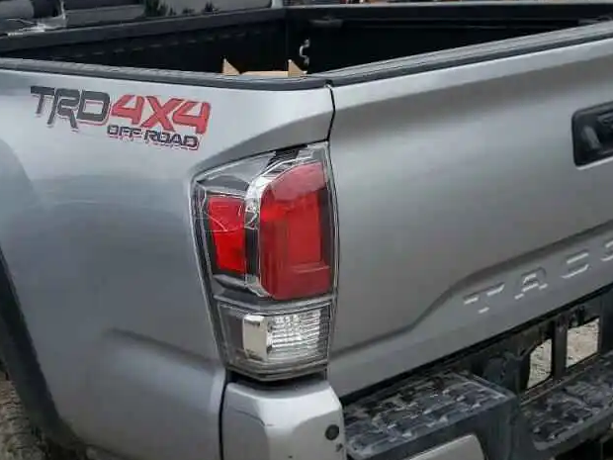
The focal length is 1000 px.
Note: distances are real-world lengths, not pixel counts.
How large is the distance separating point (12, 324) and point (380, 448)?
3.05 ft

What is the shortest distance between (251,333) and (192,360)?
0.19 m

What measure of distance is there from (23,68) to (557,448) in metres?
1.58

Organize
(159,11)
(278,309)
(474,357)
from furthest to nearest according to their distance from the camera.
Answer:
(159,11) → (474,357) → (278,309)

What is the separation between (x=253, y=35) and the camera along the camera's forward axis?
4.31 m

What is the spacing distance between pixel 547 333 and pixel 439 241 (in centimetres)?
63

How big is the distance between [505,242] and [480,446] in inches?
18.1

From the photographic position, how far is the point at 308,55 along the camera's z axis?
4.31 metres

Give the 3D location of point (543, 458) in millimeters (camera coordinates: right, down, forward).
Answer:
(551, 535, 2443)

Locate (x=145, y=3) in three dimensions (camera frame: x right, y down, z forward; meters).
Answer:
(-0.65, -0.92, 3.99)

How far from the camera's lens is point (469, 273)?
90.3 inches

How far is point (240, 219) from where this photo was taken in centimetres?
191

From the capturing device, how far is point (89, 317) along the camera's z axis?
2.20 meters

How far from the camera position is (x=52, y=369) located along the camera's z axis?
7.63ft

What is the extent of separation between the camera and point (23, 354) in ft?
7.78

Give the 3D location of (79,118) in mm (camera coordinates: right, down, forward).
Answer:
(-509, -251, 2209)

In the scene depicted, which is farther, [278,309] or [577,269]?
[577,269]

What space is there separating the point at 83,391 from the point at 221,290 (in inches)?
20.5

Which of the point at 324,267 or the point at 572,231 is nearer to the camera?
the point at 324,267

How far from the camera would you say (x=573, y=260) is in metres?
2.59

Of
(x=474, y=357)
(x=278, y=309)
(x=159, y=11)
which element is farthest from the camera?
(x=159, y=11)

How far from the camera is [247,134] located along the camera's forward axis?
190cm
